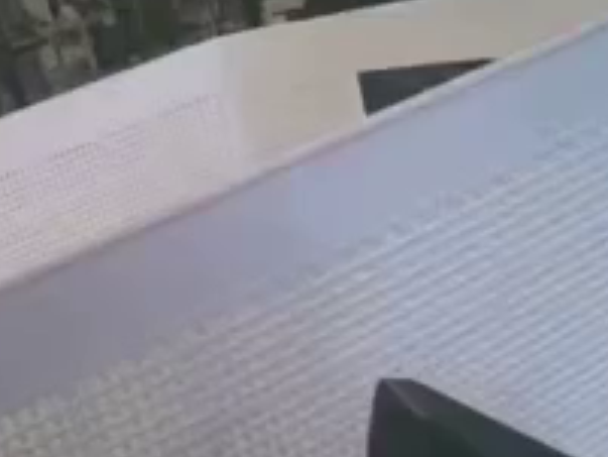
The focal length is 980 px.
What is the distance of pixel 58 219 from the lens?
1.570 ft

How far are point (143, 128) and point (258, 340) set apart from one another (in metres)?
0.30

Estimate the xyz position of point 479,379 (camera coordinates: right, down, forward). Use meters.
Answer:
(0.042, 0.038, 0.262)

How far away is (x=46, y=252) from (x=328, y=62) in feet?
0.54

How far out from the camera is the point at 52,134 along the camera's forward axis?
475mm

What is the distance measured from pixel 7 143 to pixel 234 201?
0.29 m

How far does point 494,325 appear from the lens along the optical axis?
0.26m

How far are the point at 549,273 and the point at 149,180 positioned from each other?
267 mm

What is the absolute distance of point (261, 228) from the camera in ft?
0.69

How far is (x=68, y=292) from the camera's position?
0.605 feet

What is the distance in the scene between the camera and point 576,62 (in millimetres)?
267

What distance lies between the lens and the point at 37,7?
15.800 ft

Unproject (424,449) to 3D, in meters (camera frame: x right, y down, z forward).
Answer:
(0.011, 0.022, 0.100)

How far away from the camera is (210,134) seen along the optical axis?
19.95 inches

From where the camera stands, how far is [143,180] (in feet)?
1.63

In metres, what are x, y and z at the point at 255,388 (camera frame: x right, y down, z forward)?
(-0.011, 0.035, 0.217)
